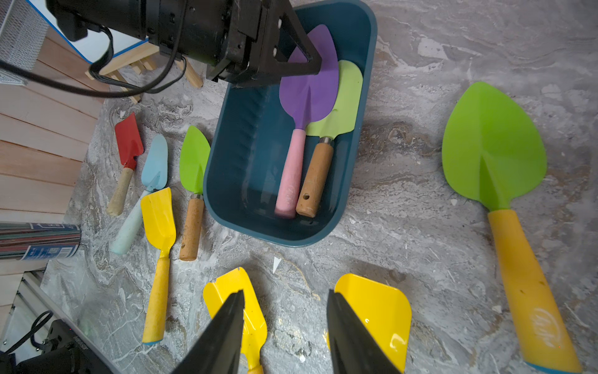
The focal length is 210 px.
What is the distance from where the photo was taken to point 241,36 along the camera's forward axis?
174mm

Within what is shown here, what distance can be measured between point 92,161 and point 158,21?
48.5 centimetres

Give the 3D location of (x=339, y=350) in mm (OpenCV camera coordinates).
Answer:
(19, 56, 75)

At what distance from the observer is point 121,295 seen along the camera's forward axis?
35.9cm

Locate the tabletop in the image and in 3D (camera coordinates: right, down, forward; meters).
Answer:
(420,81), at (0.152, -0.109, 0.236)

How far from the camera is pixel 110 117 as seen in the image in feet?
1.619

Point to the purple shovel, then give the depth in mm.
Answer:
(309, 87), 268 mm

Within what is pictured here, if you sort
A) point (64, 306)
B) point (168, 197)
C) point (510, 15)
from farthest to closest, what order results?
point (64, 306) → point (168, 197) → point (510, 15)

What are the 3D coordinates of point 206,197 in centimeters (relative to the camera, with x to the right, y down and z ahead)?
(-9.0, 1.4, 23.4)

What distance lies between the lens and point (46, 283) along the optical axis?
46.1cm

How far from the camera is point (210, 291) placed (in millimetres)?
264

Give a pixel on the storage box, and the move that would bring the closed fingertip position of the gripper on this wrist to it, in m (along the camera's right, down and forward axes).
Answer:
(249, 145), offset (-0.054, -0.102, 0.202)

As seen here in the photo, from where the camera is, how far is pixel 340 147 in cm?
25.4

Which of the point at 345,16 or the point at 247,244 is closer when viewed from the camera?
the point at 345,16

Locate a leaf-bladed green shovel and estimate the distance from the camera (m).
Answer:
[492, 145], 0.195 m

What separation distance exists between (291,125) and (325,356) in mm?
256

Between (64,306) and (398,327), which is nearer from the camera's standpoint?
(398,327)

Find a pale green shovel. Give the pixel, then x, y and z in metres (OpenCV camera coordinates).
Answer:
(348, 97), at (0.073, -0.096, 0.250)

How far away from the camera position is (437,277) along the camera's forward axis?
7.73 inches

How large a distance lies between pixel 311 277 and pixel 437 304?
12.1cm

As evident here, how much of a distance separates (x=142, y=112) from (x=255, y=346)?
465 millimetres

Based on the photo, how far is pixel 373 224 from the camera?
0.227 m

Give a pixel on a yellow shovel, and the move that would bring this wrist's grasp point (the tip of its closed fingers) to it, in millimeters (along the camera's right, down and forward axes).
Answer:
(255, 314), offset (-37, 92, 150)
